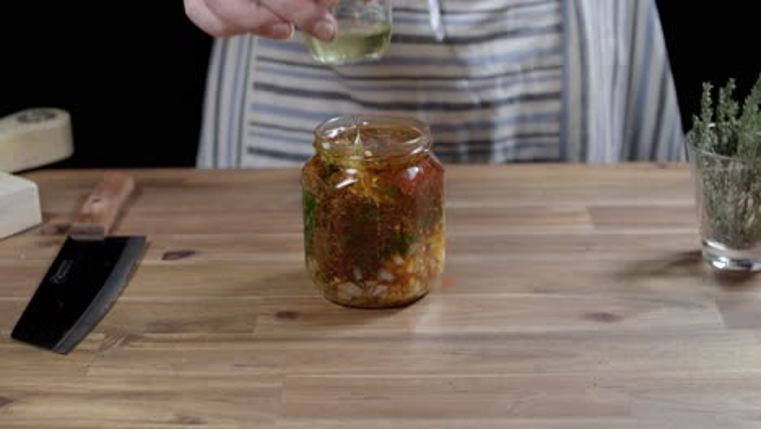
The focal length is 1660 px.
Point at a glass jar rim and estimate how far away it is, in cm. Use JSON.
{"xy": [368, 121], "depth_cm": 113.2}
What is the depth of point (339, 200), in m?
1.068
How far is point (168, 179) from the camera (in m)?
1.367
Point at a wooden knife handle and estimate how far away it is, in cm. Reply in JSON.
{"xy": [103, 207], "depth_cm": 127.3}
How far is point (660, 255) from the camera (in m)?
1.185
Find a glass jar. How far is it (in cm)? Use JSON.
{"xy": [373, 212], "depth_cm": 106.5}
